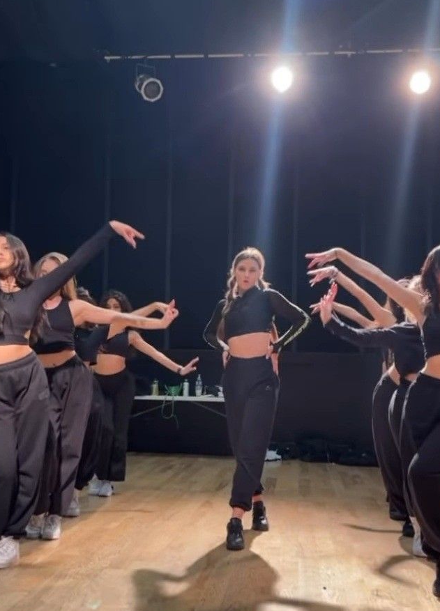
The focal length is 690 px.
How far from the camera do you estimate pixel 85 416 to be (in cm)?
378

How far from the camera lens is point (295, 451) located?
26.5 feet

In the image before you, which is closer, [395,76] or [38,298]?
[38,298]

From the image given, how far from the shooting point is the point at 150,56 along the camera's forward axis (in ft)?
24.6

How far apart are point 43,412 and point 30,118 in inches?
250

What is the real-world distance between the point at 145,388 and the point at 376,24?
464 cm

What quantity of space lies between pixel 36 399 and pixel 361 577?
1595 millimetres

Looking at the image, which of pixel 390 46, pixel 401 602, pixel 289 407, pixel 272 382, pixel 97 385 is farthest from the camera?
pixel 289 407

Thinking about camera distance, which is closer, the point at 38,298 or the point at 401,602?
the point at 401,602

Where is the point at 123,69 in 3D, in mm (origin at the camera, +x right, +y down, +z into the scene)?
(-1127, -2745, 8042)

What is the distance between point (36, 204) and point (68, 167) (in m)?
0.64

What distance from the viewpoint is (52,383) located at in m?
3.69

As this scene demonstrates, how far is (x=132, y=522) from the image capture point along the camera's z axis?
13.1ft

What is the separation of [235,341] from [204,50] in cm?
422

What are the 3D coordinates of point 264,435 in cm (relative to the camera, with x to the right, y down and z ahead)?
(24, 69, 366)

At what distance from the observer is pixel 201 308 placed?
28.6ft

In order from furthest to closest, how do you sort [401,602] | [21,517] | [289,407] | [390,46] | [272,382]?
[289,407], [390,46], [272,382], [21,517], [401,602]

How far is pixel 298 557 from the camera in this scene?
3.21 meters

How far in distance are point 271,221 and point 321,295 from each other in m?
1.14

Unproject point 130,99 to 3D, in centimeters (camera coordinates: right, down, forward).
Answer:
(-111, -255, 854)

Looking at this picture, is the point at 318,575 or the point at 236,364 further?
the point at 236,364

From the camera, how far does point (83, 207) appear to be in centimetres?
896

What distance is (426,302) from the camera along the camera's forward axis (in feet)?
9.21
